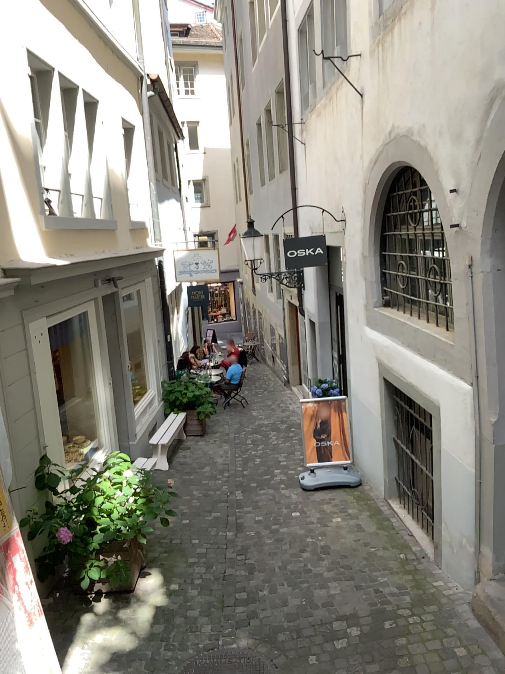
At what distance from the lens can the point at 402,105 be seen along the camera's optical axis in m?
4.68

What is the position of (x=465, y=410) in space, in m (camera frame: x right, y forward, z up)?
(1.60, 4.26, -0.57)

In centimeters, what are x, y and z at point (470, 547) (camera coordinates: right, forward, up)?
(169, 438, -165)

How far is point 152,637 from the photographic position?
4.33 metres

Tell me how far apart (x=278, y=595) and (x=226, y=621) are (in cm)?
51

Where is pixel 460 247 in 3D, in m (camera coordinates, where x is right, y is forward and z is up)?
(1.46, 3.98, 0.62)

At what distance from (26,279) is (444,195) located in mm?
3436

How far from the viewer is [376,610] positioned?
14.4 feet

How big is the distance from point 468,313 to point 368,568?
2453mm

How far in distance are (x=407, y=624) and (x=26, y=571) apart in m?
2.85

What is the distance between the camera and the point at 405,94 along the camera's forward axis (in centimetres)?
461

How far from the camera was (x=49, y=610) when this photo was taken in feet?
15.2

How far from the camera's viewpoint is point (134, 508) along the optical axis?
4.92m

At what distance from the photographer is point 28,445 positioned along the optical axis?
4.82m

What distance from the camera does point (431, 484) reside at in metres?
4.89

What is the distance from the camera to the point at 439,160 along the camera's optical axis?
161 inches
